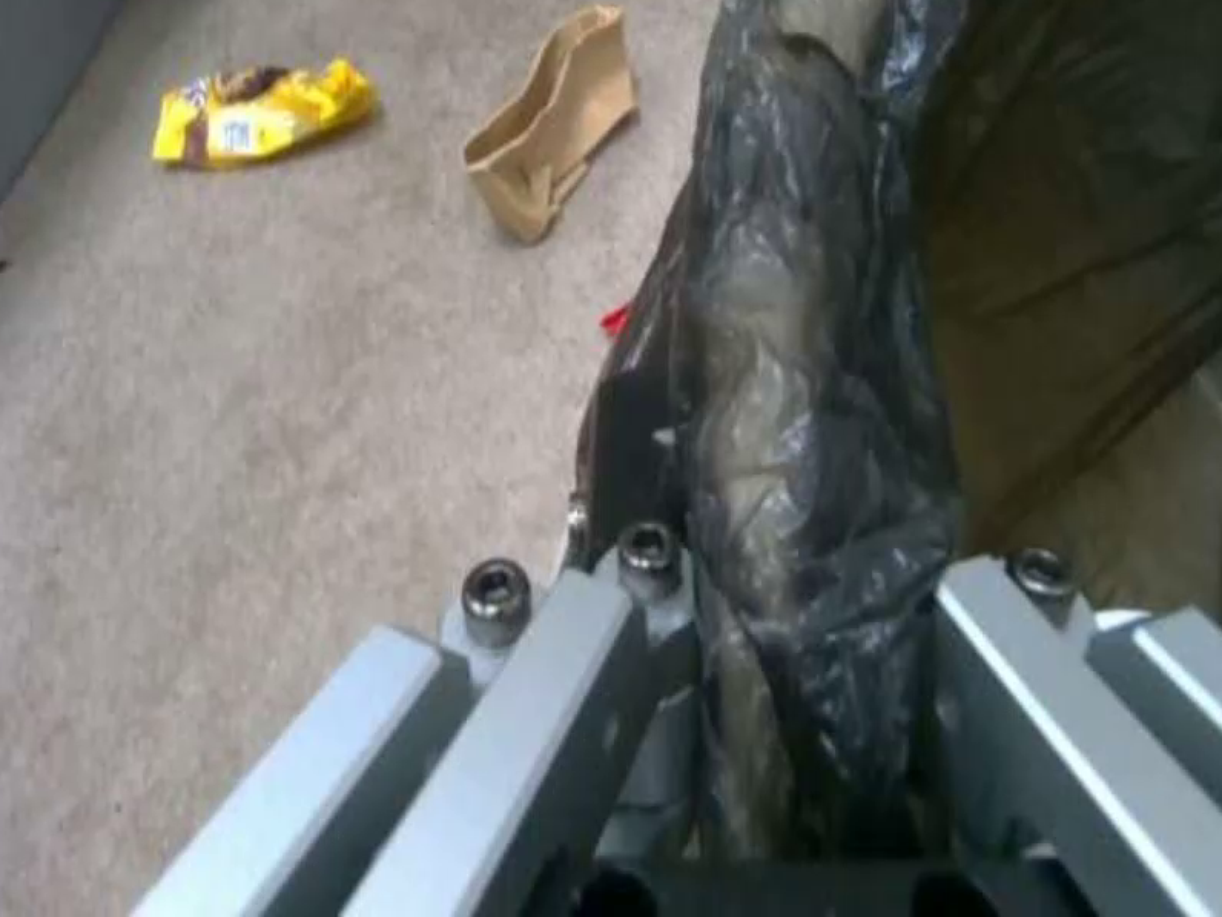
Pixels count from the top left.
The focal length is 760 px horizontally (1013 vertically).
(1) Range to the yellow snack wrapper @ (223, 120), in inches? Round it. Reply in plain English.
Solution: The estimated depth of the yellow snack wrapper @ (223, 120) from the camera is 25 in.
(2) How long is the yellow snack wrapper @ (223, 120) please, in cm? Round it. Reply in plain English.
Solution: A ruler laid along the yellow snack wrapper @ (223, 120) would read about 19 cm.
